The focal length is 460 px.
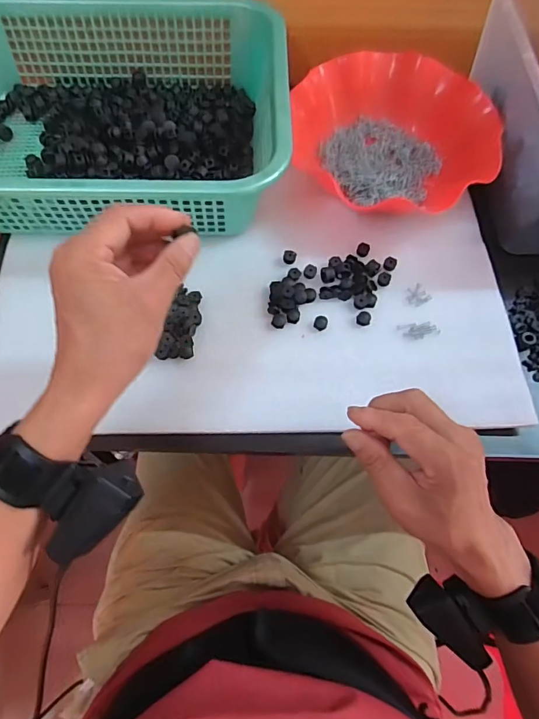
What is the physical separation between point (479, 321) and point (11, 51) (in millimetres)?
625

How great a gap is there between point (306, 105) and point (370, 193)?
0.13 metres

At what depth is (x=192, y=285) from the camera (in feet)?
1.52

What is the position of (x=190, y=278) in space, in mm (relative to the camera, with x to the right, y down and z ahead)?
(-82, -84, 468)

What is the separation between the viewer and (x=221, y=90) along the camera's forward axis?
580mm

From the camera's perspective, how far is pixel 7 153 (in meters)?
0.53

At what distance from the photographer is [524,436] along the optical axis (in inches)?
17.45

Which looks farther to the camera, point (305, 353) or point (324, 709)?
point (305, 353)

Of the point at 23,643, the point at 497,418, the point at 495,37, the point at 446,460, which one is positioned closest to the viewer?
the point at 446,460

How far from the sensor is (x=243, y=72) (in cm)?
55.6

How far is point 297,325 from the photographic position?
18.11 inches

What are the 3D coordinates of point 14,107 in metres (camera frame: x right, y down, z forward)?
(-0.315, -0.311, 0.549)

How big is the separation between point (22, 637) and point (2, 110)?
984 mm

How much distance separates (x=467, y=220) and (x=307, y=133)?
0.21m

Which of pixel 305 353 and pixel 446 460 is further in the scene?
pixel 305 353

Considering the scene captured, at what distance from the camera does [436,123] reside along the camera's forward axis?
548 mm

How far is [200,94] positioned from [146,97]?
0.07 metres

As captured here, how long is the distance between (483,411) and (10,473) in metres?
0.39

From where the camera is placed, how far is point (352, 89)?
550 millimetres

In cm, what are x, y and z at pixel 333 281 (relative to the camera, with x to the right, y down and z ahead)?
(6.6, -8.1, 47.9)

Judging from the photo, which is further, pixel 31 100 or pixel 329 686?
pixel 31 100

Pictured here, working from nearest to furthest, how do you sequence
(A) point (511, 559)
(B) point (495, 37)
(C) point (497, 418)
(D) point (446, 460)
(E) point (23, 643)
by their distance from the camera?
(D) point (446, 460) < (A) point (511, 559) < (C) point (497, 418) < (B) point (495, 37) < (E) point (23, 643)

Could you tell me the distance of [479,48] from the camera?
1.810 feet
